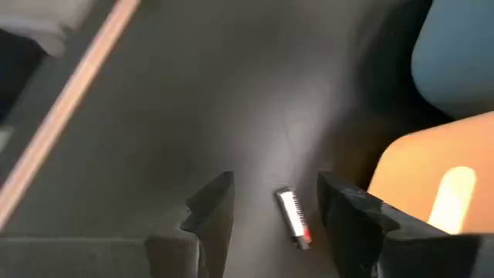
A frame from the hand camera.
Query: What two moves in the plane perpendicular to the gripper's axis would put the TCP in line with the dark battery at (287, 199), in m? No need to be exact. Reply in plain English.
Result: You'd move 0.02 meters right and 0.07 meters down.
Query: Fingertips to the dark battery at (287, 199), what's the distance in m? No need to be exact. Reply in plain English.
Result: It measures 0.11 meters.
